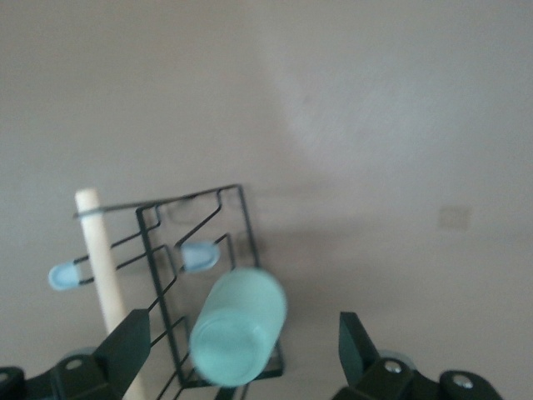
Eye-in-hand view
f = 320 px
How wide is the pale green cup, for grasping purposes?
Options: 0.11 metres | 0.06 metres | 0.39 metres | 0.21 metres
0.06 metres
Along whichever side is longest, how long is the pale green cup?
Options: 0.22 metres | 1.00 metres | 0.11 metres | 0.47 metres
0.11 metres
How far is the pale green cup from where the picture was taken?
Options: 0.22 metres | 0.11 metres
0.22 metres
